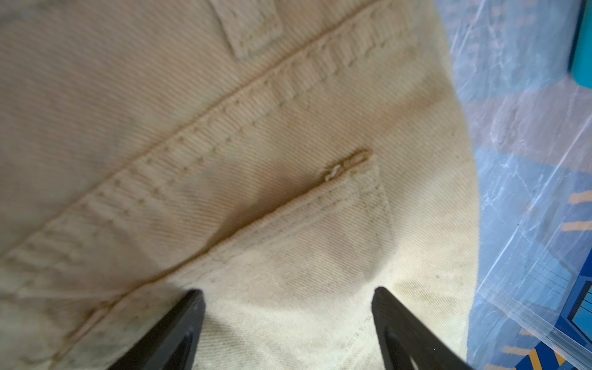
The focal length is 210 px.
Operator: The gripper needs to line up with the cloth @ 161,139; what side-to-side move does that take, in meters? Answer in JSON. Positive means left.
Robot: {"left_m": 0.043}
